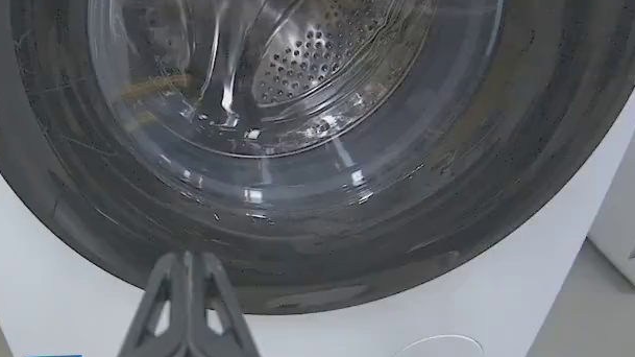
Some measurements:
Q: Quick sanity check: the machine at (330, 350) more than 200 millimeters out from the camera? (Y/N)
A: Y
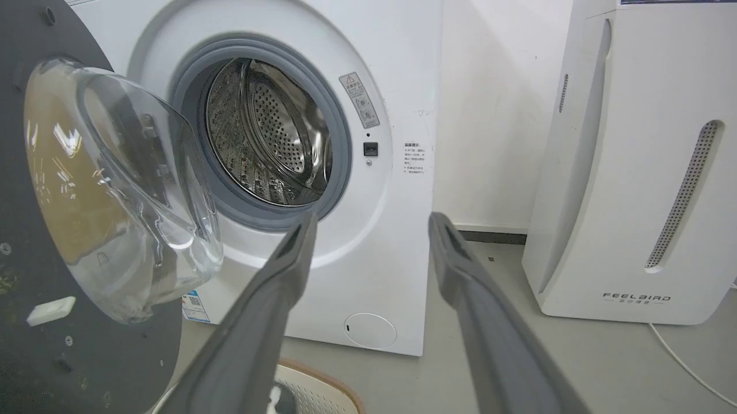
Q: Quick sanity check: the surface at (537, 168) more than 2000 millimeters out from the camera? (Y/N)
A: N
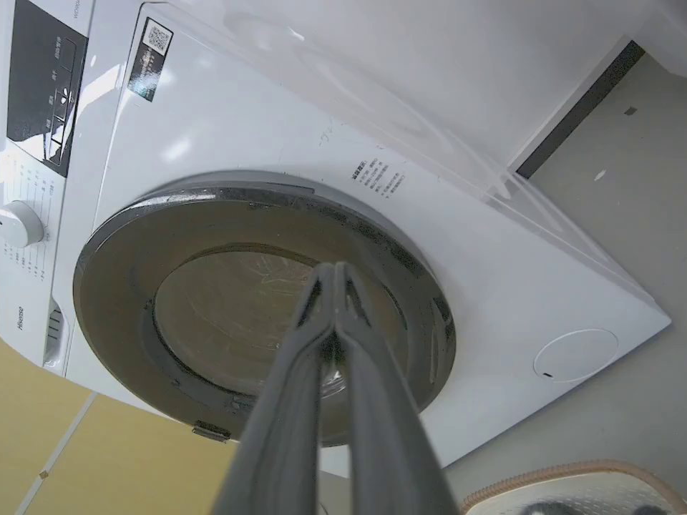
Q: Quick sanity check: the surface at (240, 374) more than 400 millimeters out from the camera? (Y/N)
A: Y
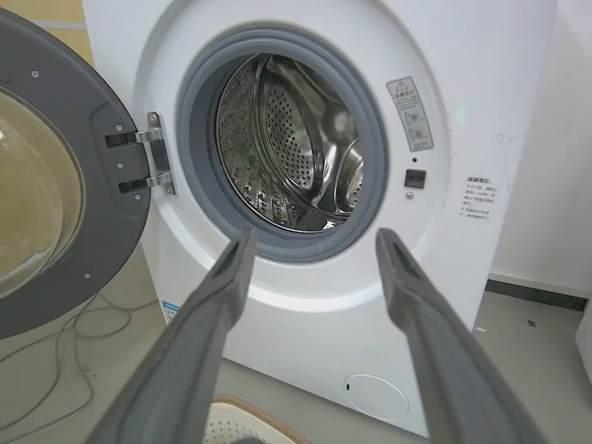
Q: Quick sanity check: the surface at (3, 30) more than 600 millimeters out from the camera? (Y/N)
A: N
